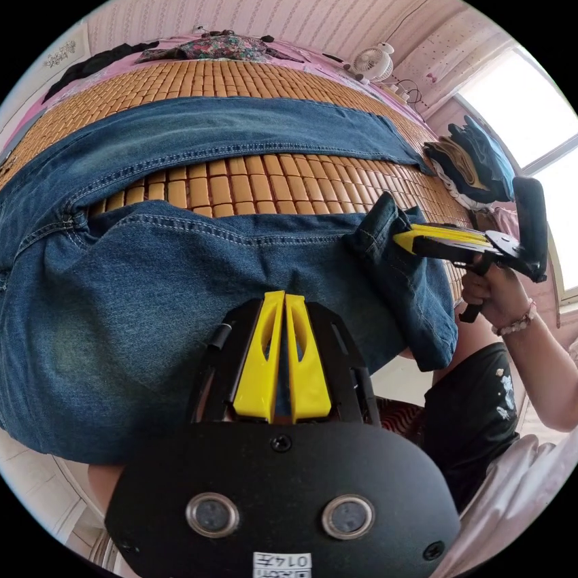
distant one of point (202, 219), point (377, 355) ... point (377, 355)
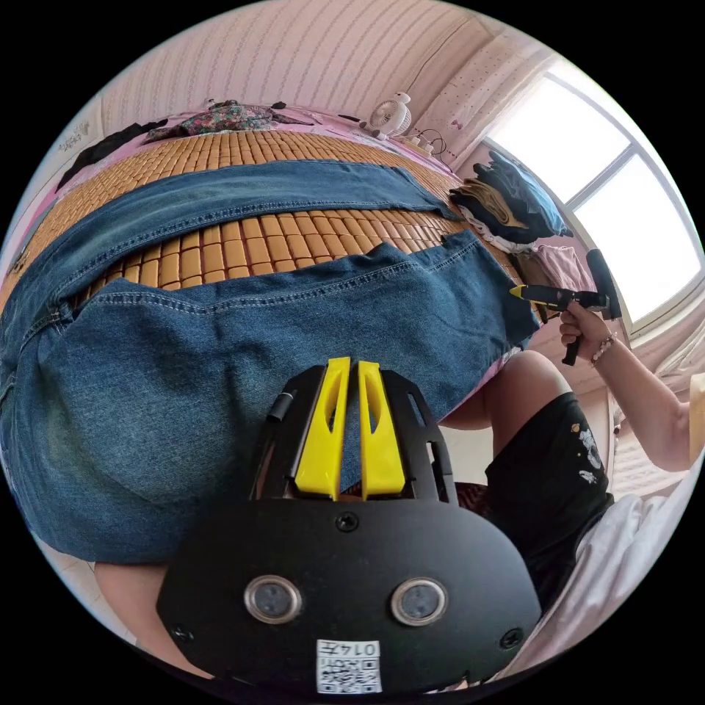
distant one of point (379, 214), point (380, 438) ... point (379, 214)
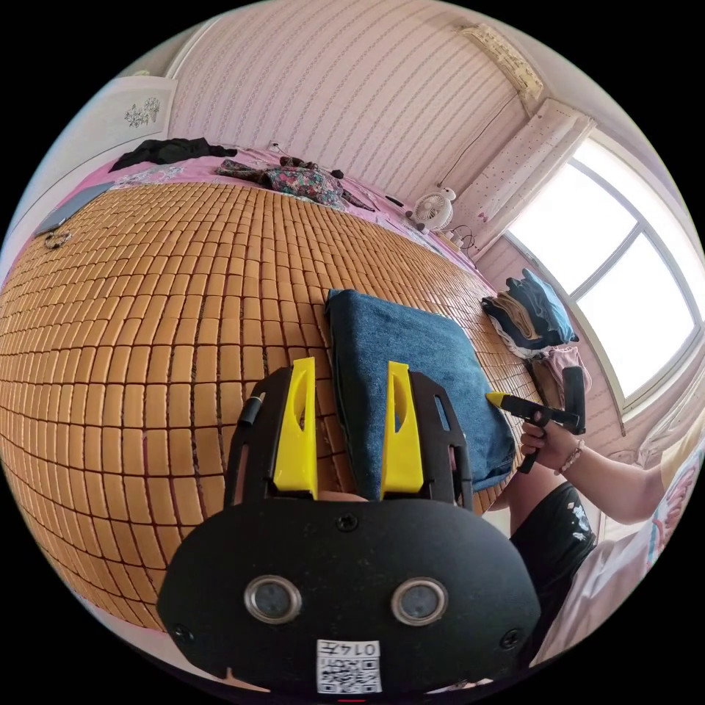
distant one of point (495, 286), point (307, 332) ... point (495, 286)
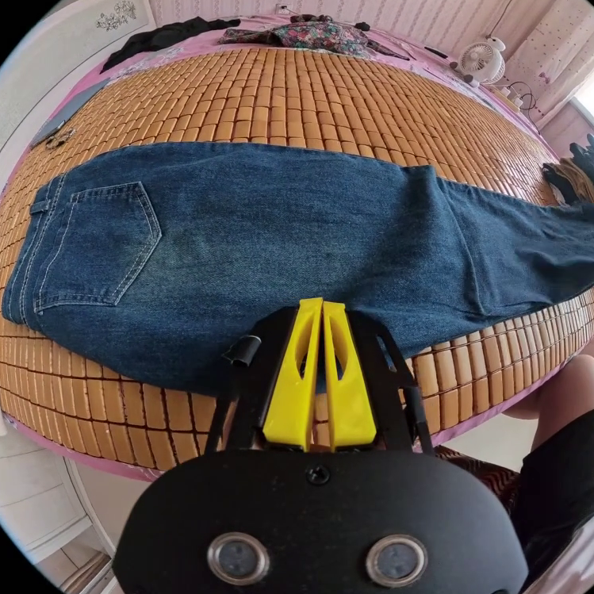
distant one of point (411, 155), point (388, 224) ... point (411, 155)
